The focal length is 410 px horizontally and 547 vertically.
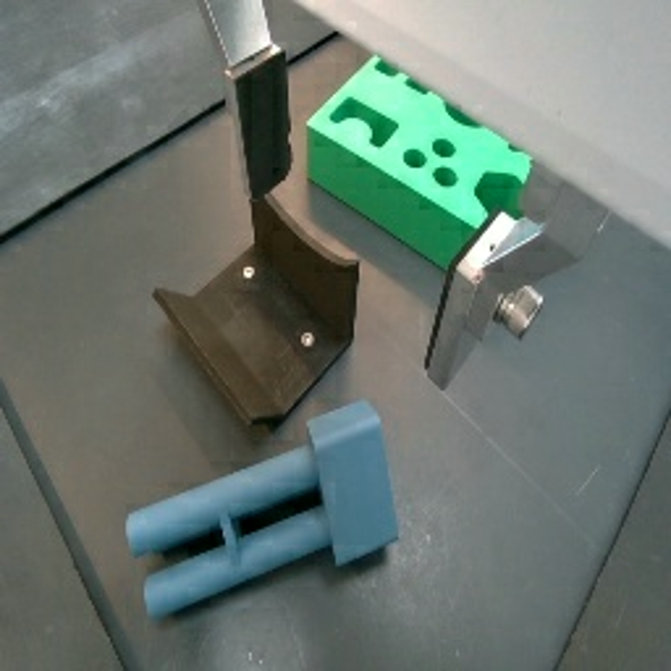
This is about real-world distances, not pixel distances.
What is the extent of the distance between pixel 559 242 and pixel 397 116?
1.142ft

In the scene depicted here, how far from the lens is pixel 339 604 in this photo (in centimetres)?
25.6

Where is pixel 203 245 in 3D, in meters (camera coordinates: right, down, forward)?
(-0.119, -0.065, 0.388)

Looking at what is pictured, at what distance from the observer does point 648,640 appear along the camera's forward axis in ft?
0.726

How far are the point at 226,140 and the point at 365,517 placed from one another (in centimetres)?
35.6

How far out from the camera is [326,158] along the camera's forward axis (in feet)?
1.319

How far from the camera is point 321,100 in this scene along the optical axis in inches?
19.59

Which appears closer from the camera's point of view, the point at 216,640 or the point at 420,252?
the point at 216,640

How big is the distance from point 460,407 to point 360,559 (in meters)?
0.118

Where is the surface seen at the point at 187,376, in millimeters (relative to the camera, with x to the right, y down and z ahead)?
(-112, 24, 326)

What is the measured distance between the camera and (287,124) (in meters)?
0.163

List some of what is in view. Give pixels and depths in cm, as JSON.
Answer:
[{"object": "bench floor", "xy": [564, 499], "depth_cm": 28.8}]

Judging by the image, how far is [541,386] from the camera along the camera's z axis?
32.8cm

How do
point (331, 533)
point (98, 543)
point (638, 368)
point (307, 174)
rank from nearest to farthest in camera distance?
point (331, 533) → point (98, 543) → point (638, 368) → point (307, 174)

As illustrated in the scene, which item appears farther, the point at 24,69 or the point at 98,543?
the point at 24,69

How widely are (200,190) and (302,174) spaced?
107 mm

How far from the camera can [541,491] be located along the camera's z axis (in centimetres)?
29.0

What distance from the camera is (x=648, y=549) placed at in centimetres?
25.3
